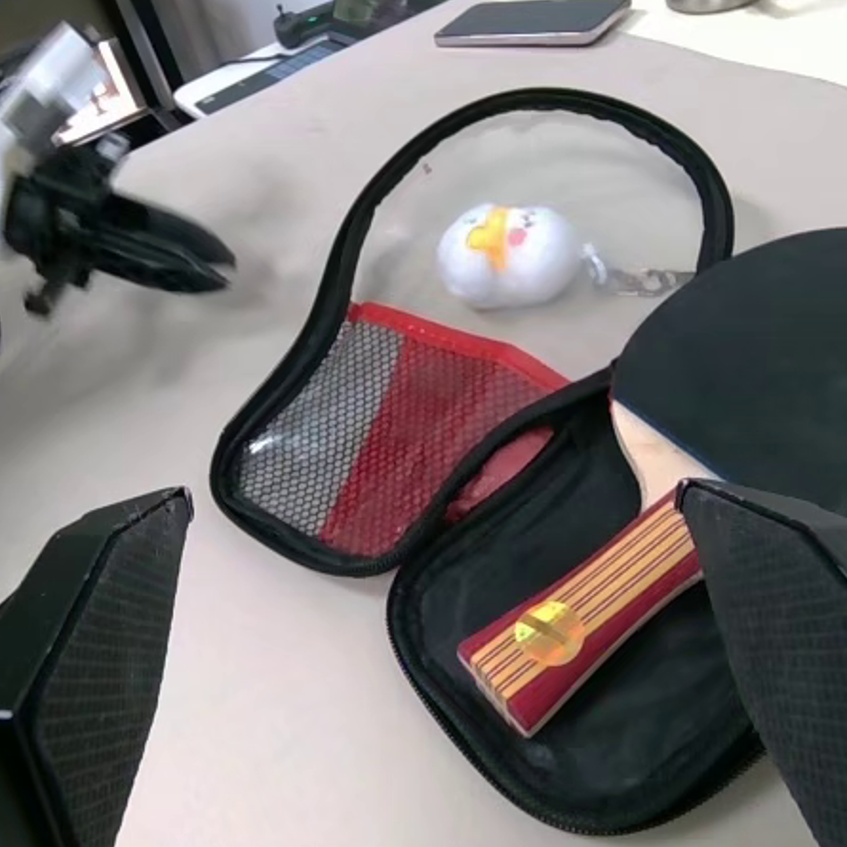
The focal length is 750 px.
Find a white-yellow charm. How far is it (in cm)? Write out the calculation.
Pixel: (505, 257)
Edge pixels: (440, 260), (590, 247)
Apparent size = √((590 − 440)² + (260 − 247)²) = 151 px
Physical size ≈ 6.7 cm
Depth = focal length × physical size ÷ apparent size = 750 × 6.7 ÷ 151 = 33.3 cm
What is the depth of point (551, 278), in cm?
32.7
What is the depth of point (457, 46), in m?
0.645
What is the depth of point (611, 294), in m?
0.341
